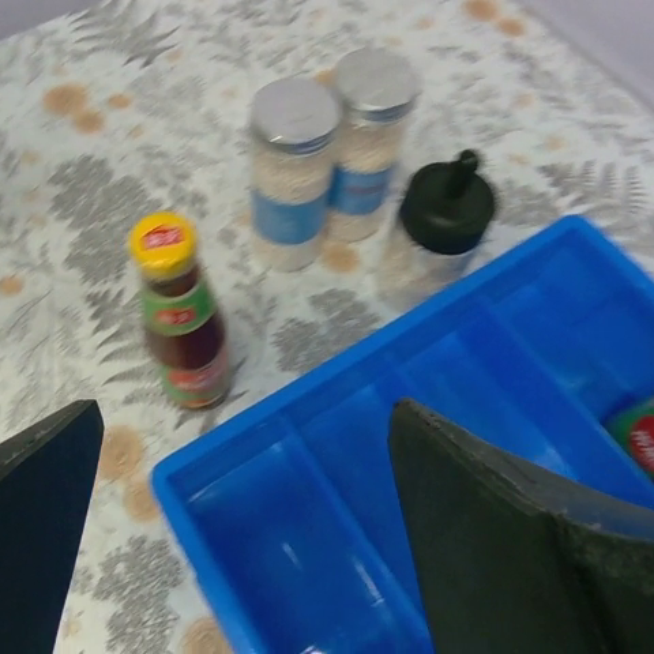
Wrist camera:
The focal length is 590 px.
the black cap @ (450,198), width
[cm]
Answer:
6.1 centimetres
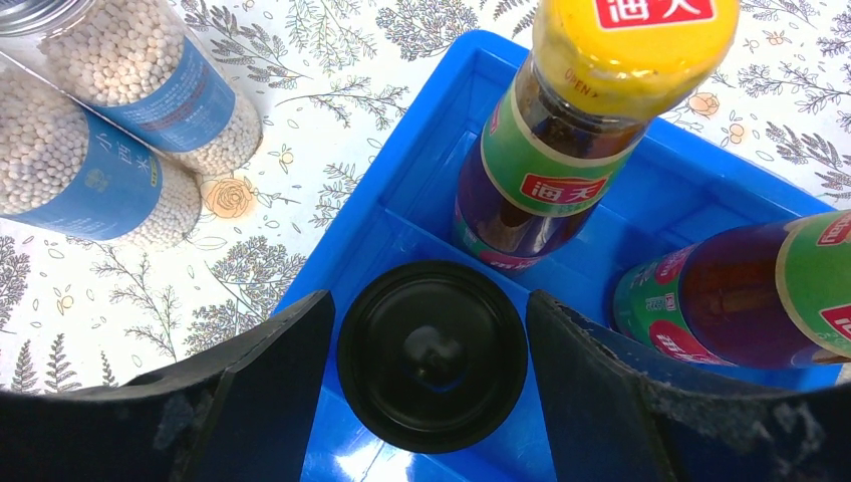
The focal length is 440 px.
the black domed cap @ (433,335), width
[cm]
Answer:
6.0 centimetres
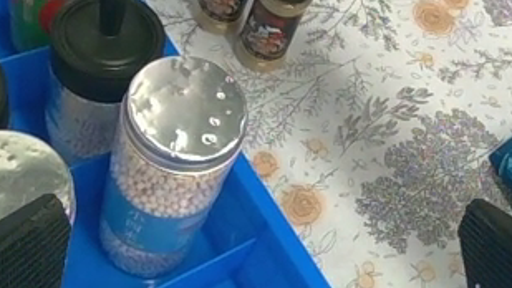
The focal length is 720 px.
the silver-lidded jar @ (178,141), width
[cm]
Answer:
5.4 centimetres
